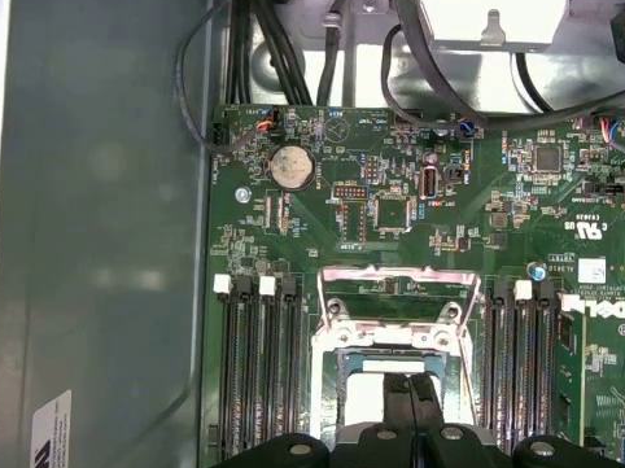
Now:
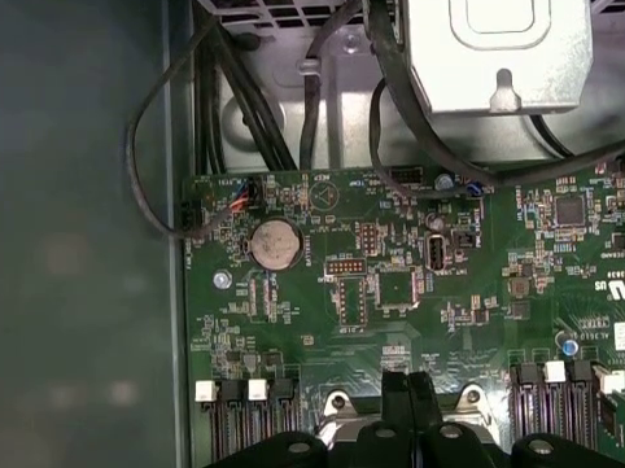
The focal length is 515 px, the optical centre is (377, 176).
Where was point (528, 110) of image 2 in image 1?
[511, 46]
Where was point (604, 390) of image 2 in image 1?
[564, 309]
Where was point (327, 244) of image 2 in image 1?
[335, 171]
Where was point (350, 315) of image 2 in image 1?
[351, 234]
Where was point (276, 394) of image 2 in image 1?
[283, 291]
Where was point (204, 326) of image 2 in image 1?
[223, 234]
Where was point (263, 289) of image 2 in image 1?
[278, 206]
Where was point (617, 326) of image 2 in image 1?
[581, 261]
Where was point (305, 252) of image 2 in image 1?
[316, 176]
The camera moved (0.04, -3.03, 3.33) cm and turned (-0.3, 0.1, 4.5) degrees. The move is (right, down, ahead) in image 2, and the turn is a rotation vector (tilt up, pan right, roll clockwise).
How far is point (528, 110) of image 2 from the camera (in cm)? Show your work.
In image 1: (511, 46)
Lens distortion: small
With the camera's turn undone = (511, 46) rotated by (0.3, -0.1, -4.5) degrees = (500, 33)
Disparity in y = 33 − 110 = -77 px
Pixels from centre = 33 − 176 = -143 px
Depth = (focal length × move down − pixels from centre × move ahead) ÷ disparity = (515 × (-3.03) − (-143) × 3.33) ÷ (-77) = (-1560.45 − (-476.19)) ÷ (-77) = -1084.26 ÷ (-77) = 14.1 cm
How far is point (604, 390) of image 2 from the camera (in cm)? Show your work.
In image 1: (564, 309)
Lens distortion: small
With the camera's turn undone = (564, 309) rotated by (0.3, -0.1, -4.5) degrees = (572, 291)
Disparity in y = 291 − 390 = -99 px
Pixels from centre = 291 − 176 = 115 px
Depth = (focal length × move down − pixels from centre × move ahead) ÷ disparity = (515 × (-3.03) − 115 × 3.33) ÷ (-99) = (-1560.45 − 382.95) ÷ (-99) = -1943.4 ÷ (-99) = 19.6 cm
